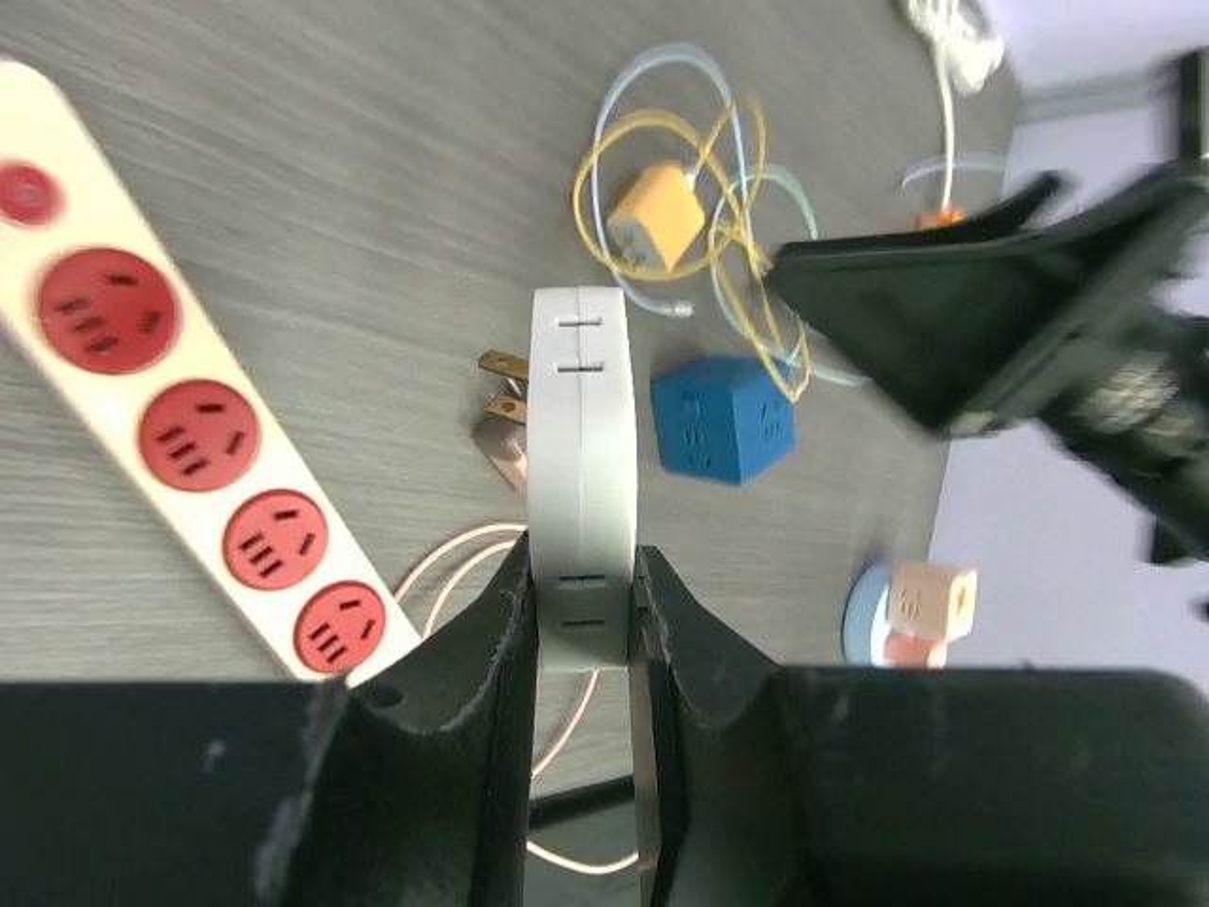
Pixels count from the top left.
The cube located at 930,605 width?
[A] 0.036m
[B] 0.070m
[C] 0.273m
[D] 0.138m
[B]
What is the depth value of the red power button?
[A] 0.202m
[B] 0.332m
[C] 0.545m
[A]
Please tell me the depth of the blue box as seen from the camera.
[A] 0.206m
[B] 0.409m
[B]
